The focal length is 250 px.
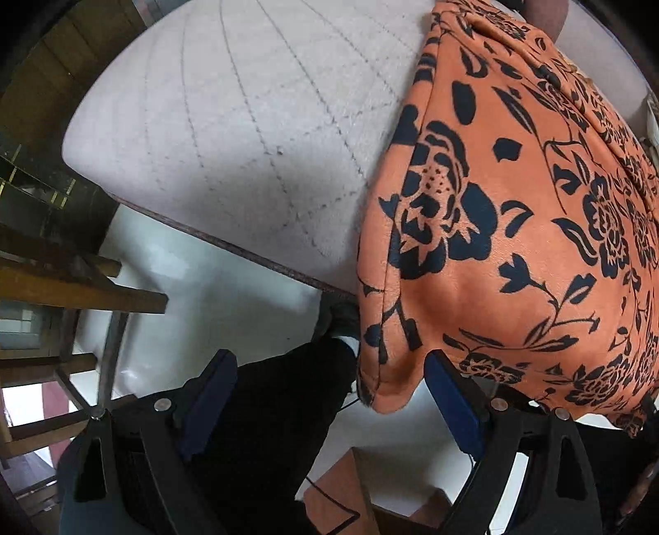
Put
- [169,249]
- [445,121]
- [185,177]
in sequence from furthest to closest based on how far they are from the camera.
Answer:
[169,249], [185,177], [445,121]

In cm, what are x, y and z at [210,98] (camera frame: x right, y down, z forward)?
(-6.5, -10.2, 10.1)

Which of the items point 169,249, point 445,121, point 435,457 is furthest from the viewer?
point 169,249

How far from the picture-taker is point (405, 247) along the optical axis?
10.4cm

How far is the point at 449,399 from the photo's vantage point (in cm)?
7.7

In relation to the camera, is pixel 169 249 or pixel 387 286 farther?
pixel 169 249

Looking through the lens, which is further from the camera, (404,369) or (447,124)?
(404,369)

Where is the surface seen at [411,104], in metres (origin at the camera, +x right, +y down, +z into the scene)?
(0.037, -0.079, 0.088)

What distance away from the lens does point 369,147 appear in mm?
99

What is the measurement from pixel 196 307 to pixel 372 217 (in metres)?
0.569

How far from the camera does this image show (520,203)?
0.087m

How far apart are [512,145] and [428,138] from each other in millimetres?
48

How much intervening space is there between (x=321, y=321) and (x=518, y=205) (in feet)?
1.338

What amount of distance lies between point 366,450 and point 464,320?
0.483m

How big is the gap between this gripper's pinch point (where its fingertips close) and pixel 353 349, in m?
0.314

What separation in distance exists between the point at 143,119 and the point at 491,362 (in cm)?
28.3

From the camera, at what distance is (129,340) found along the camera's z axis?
52.9 cm

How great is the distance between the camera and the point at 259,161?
0.346 feet

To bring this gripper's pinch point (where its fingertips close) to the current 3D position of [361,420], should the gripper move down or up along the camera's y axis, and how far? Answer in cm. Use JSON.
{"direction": "down", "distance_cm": 25.0}

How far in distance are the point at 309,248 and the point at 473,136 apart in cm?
9.6

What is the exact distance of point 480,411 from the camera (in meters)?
0.061

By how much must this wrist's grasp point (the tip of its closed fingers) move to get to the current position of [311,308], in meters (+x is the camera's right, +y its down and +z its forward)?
(-0.037, 0.022, 0.413)

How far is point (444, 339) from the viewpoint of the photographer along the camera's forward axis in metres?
0.128

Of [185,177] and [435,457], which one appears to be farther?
[435,457]

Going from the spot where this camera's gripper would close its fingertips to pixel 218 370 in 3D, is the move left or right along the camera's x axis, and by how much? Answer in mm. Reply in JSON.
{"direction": "left", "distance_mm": 43}

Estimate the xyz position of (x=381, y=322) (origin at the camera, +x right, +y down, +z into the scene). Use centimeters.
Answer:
(2.3, 1.8, 10.8)

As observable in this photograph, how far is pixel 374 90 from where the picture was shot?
0.319 feet
